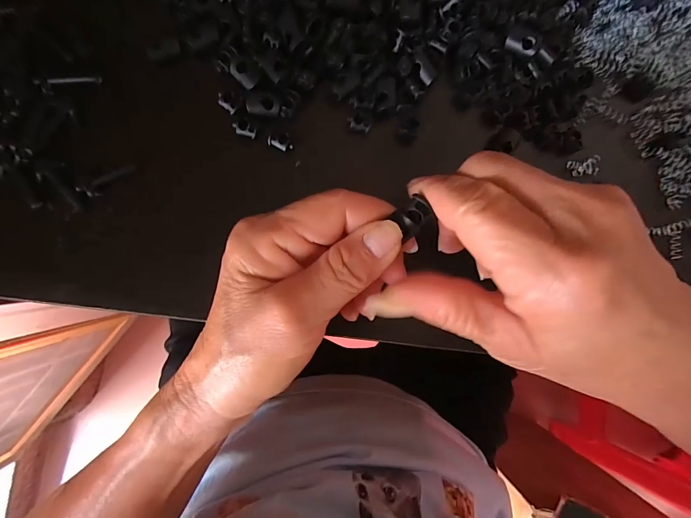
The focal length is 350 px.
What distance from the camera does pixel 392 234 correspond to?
145 millimetres

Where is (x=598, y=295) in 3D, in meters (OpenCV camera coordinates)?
(0.076, 0.011, 0.104)

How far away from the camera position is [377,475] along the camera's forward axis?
0.25m

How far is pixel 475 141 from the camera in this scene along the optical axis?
22.6 cm

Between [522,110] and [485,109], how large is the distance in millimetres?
23

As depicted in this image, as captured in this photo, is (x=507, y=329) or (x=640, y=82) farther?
(x=640, y=82)

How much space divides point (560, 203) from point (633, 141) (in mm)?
169

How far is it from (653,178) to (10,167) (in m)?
0.39

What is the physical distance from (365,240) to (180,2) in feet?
0.62

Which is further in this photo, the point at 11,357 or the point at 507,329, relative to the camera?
the point at 11,357

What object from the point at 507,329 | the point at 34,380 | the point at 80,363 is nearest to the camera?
the point at 507,329

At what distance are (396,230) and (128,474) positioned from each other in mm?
168

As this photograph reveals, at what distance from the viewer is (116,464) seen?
6.47 inches

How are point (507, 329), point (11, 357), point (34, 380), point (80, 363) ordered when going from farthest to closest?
1. point (80, 363)
2. point (34, 380)
3. point (11, 357)
4. point (507, 329)

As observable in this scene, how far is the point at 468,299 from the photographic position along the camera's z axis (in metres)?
0.14

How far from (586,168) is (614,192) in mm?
120

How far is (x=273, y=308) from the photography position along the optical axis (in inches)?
5.24

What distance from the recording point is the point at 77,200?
0.669 ft

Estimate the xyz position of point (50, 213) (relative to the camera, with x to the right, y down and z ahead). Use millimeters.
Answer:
(-173, -27, 203)

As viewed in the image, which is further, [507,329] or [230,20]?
[230,20]

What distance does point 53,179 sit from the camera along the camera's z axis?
199 mm

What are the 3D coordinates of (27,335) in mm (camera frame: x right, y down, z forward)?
(-456, 110, 496)

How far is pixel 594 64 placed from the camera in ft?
0.74
